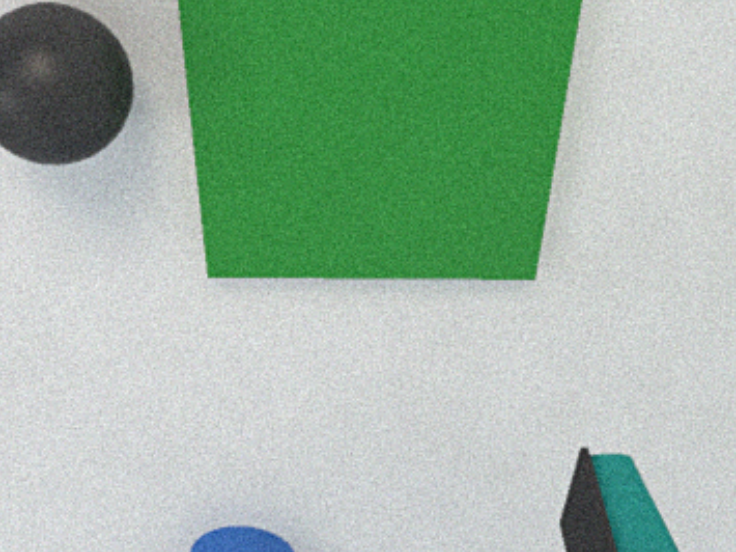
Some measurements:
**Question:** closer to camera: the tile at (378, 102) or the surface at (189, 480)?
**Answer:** the tile at (378, 102)

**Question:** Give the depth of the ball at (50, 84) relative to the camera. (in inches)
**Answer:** 8.7 inches

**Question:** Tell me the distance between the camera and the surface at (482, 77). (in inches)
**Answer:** 10.2 inches

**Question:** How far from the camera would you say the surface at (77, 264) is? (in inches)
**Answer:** 12.0 inches

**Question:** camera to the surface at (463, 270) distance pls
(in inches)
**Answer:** 11.9 inches

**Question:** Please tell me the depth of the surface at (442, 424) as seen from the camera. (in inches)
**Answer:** 14.0 inches

